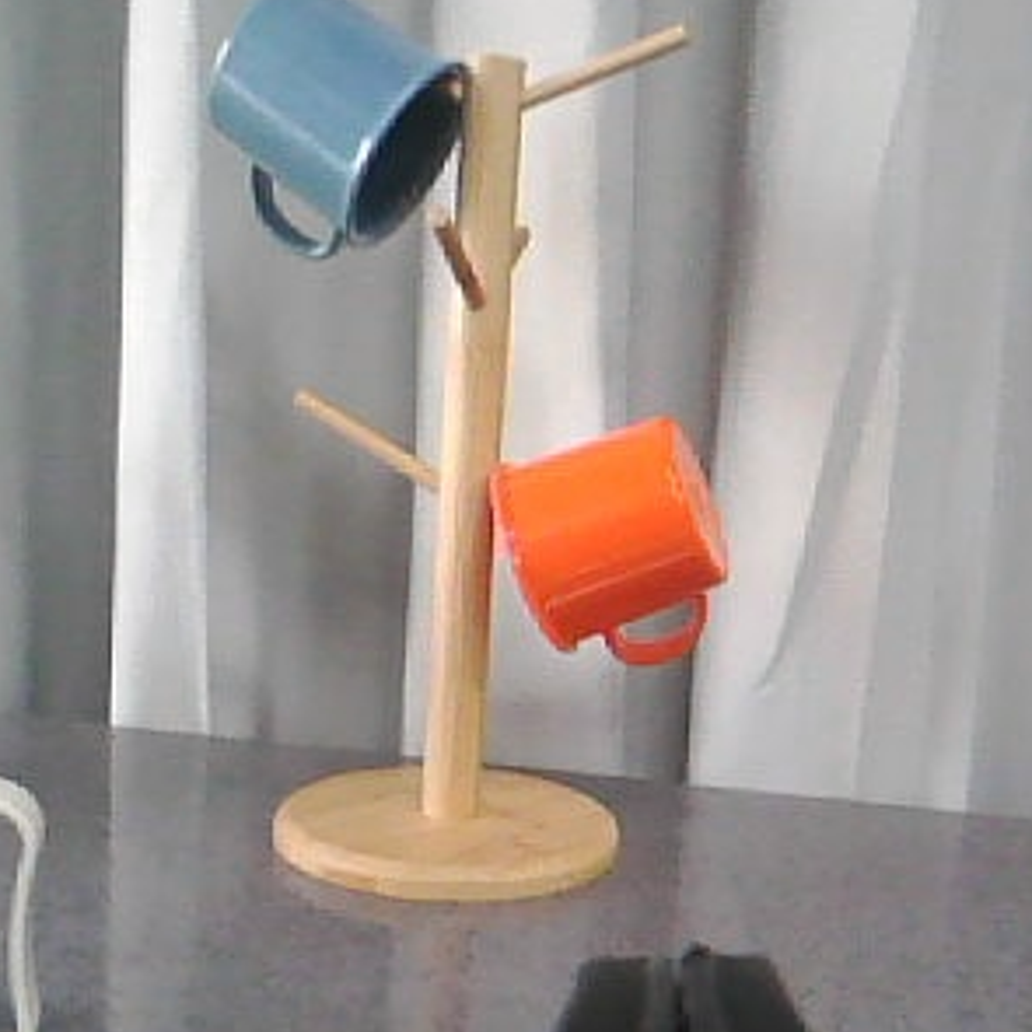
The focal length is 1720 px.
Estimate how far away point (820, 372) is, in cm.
72.1
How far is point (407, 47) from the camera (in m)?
0.61
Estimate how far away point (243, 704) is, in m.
0.80
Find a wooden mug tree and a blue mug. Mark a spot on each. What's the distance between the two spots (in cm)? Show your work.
Wooden mug tree: at (446, 827), depth ~ 64.9 cm
Blue mug: at (344, 113), depth ~ 59.0 cm
Offset in the image plane ~ 25.1 cm
Depth offset = 64.9 - 59.0 = 5.9 cm
Total distance = sqrt(offset in the image plane**2 + depth offset**2) = sqrt(25.1**2 + 5.9**2) = 25.8 cm
